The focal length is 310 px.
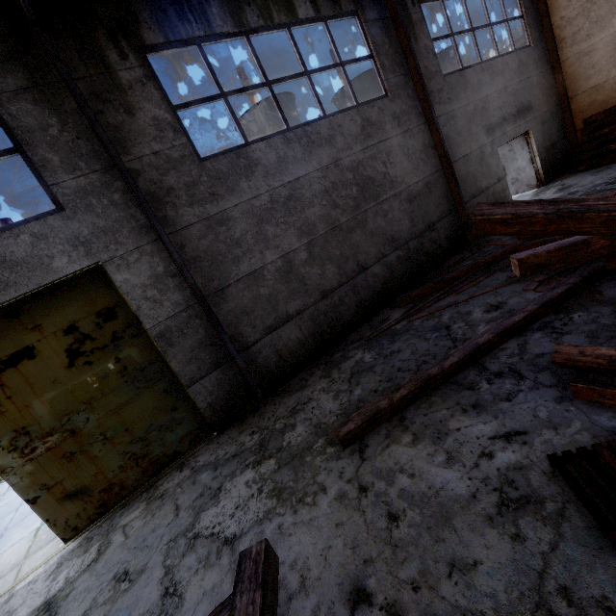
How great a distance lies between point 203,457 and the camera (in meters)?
5.70

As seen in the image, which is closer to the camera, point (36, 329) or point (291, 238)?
point (36, 329)

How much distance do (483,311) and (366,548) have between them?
14.9ft

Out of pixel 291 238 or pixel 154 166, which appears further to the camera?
pixel 291 238

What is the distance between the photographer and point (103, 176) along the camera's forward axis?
17.1ft

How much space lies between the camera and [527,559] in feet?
7.63

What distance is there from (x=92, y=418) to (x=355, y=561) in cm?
490

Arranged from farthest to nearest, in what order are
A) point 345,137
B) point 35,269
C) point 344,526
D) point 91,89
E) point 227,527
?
point 345,137, point 91,89, point 35,269, point 227,527, point 344,526

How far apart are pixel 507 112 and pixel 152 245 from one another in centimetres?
1238

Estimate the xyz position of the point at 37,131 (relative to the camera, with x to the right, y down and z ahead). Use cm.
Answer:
(-423, -276, 480)

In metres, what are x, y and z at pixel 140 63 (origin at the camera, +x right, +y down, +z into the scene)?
(-2.97, -4.33, 5.45)

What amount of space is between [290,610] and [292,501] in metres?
1.12

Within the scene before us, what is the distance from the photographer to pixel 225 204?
6184 millimetres

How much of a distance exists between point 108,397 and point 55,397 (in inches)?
29.5

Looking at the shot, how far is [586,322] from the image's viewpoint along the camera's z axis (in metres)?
4.27

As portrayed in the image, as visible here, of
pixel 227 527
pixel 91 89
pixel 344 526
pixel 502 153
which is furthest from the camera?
pixel 502 153

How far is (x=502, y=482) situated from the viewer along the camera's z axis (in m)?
2.90

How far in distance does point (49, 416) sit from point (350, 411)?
496 centimetres

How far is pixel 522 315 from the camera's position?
4730mm

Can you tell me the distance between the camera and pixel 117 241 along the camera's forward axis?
5.32 m

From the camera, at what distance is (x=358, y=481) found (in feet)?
12.0

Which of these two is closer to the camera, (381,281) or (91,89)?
(91,89)

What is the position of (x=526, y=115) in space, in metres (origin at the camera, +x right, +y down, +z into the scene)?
(8.00, -7.05, 11.25)
